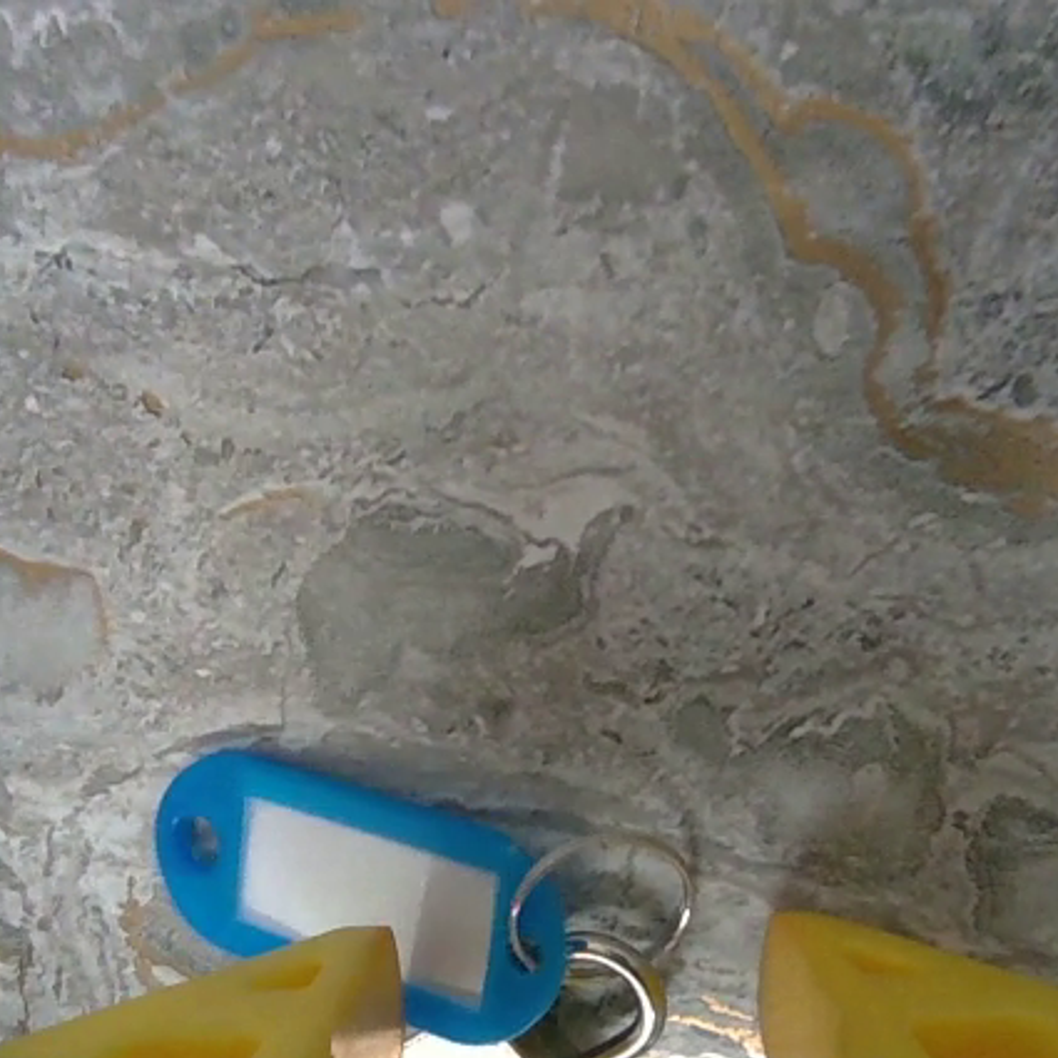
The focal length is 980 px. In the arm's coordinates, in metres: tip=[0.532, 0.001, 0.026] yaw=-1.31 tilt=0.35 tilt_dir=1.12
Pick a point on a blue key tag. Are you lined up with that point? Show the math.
Blue key tag: pixel (347, 884)
Where the gripper would land: (595, 942)
Error right in the image ≈ -0.026 m
Error up in the image ≈ 0.005 m
Image right, in the arm's axes = (cos(yaw), sin(yaw)) = (cos(-1.31), sin(-1.31)) = (0.258, -0.966)
Image up, in the arm's axes = (-sin(yaw), cos(yaw)) = (0.966, 0.258)
Move = error right × image right + error up × image up = -0.026 × (0.258, -0.966) + 0.005 × (0.966, 0.258) = (-0.002, 0.026) m
Target = tip + move = (0.532, 0.001) + (-0.002, 0.026) = (0.530, 0.027) m
Length of the move = √((-0.002)² + 0.026²) = 0.026 m
Lined up (within 0.02 m)? 0.026 ≥ 0.02, so no
